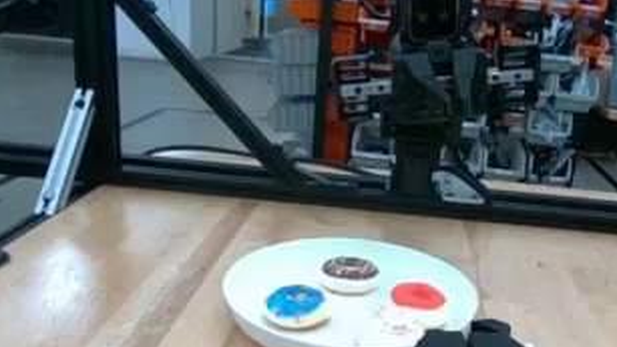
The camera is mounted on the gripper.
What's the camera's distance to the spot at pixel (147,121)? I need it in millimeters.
Approximately 3695 mm.
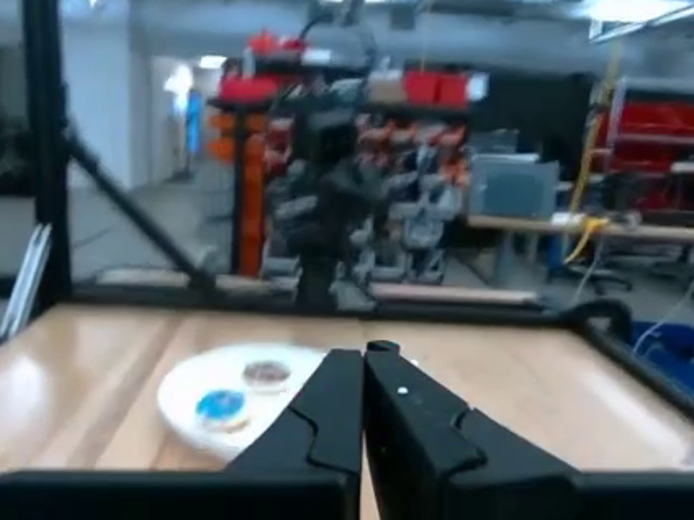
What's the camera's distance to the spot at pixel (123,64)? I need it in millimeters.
Approximately 4588 mm.
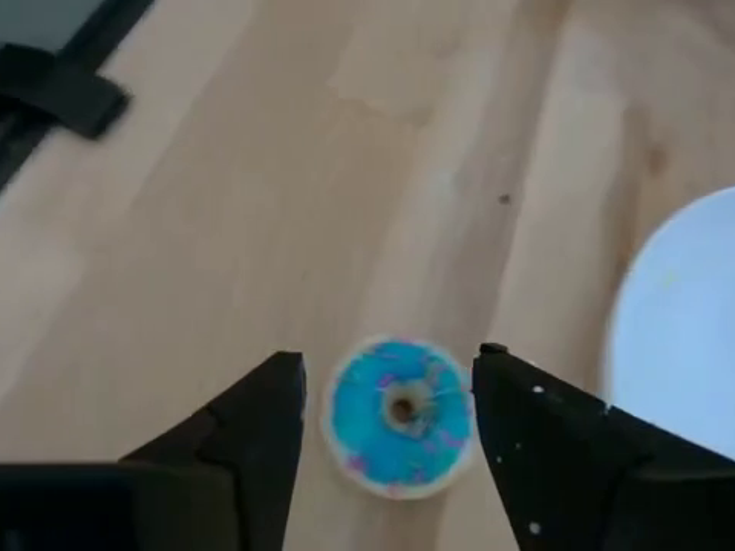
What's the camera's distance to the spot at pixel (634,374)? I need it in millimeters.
Approximately 147 mm.
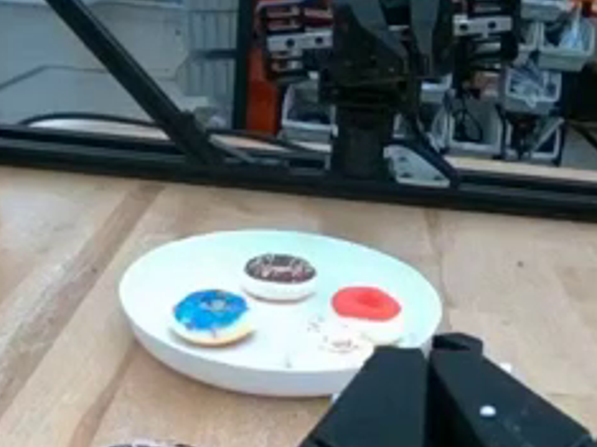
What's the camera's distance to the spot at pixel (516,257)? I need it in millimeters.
Approximately 633 mm.
